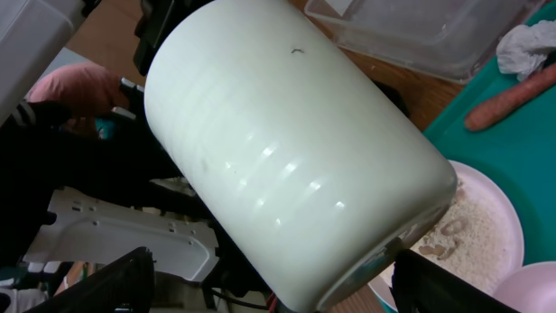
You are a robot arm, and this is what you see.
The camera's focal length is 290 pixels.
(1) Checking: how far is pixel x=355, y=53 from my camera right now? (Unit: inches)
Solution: ~22.2 inches
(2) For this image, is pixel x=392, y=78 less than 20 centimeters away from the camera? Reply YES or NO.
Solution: NO
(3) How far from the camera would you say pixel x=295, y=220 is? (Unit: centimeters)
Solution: ~6.8 centimeters
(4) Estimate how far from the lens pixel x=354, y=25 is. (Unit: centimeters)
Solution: ~44.5 centimeters
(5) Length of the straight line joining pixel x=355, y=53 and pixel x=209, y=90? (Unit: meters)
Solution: ~0.543 meters
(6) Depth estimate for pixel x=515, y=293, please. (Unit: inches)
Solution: ~10.0 inches
